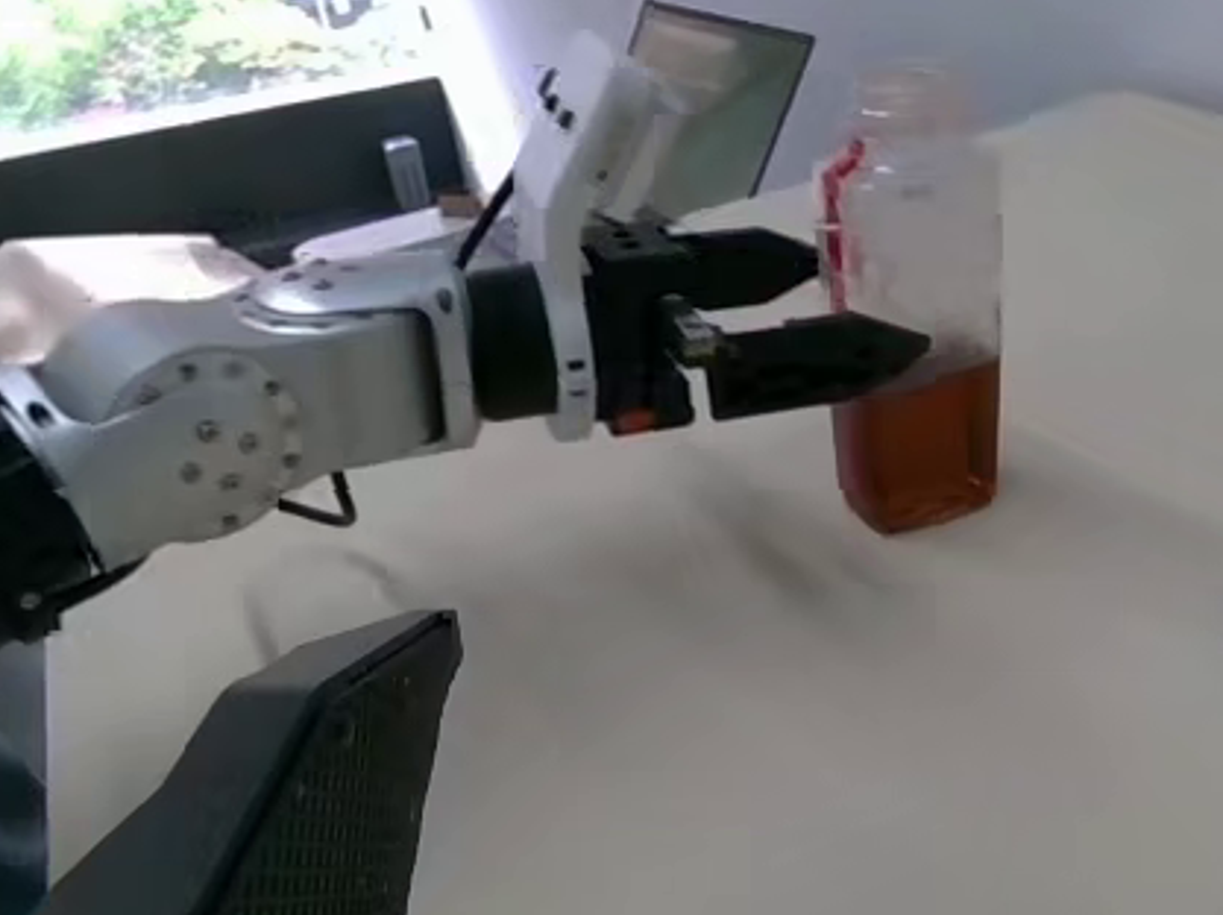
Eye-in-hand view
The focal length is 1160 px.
I need to know whether the drink is too wide for fingers that open to 11 cm. Is it? Return JSON. -> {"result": false}
Left or right: in which direction does the drink need to move to be horizontally centred, with the camera kept still? Return JSON. -> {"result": "left"}
Give the horizontal direction the bottle has to move in to be centred in the image. Return JSON. -> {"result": "left"}
Determine whether the bottle is down or up from the drink in the image. Return JSON. -> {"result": "up"}
